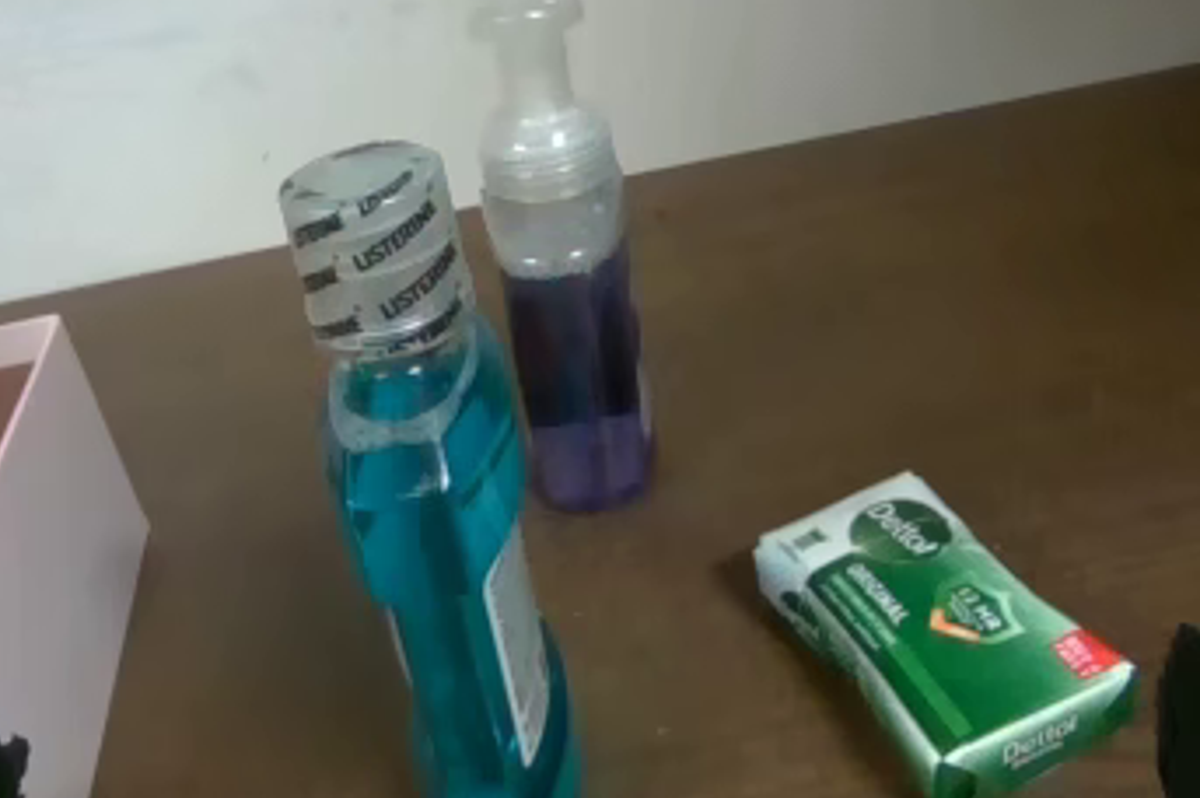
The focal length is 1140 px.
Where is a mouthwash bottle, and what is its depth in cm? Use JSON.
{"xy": [418, 421], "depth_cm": 21.3}
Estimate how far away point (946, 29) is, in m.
0.60
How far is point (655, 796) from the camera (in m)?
0.29
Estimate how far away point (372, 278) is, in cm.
20.2
